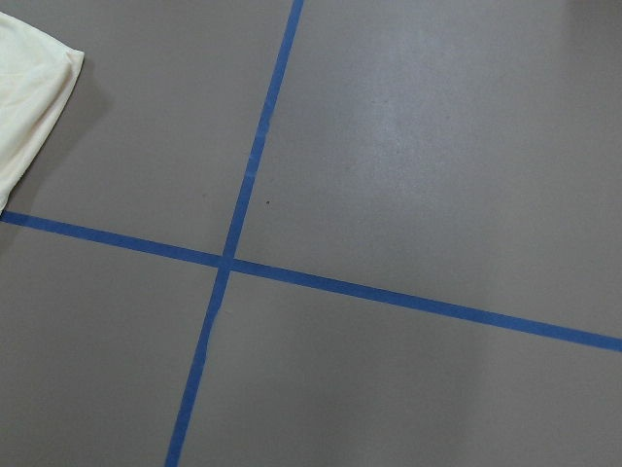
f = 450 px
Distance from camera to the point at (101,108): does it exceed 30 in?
No.
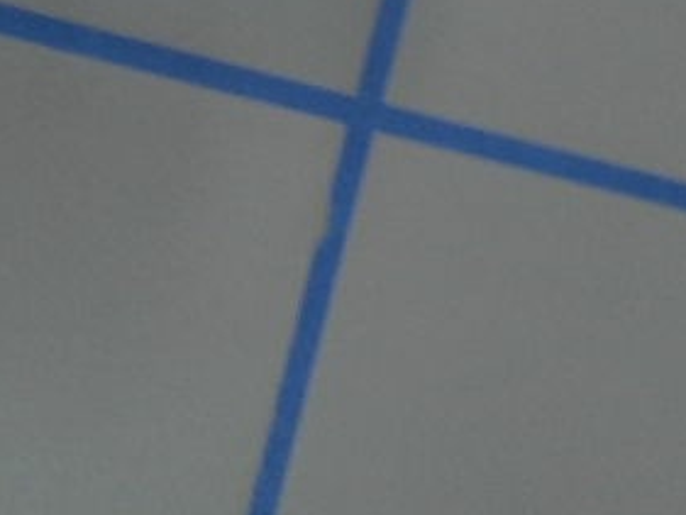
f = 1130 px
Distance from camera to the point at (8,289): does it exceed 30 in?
No.
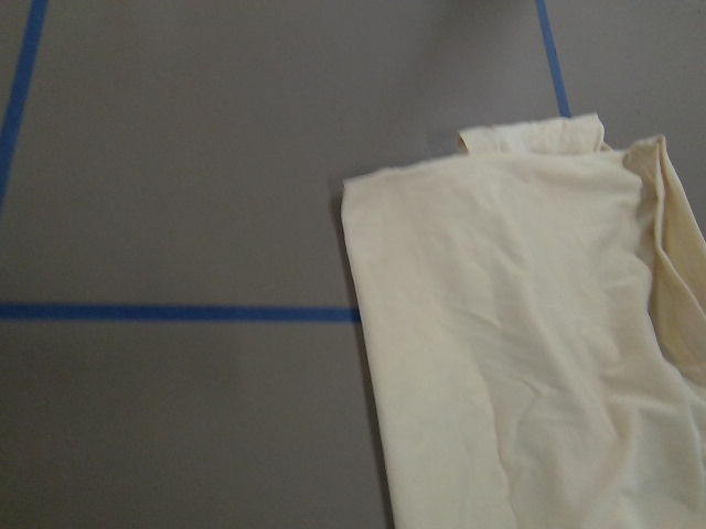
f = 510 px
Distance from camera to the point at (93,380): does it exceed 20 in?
No.
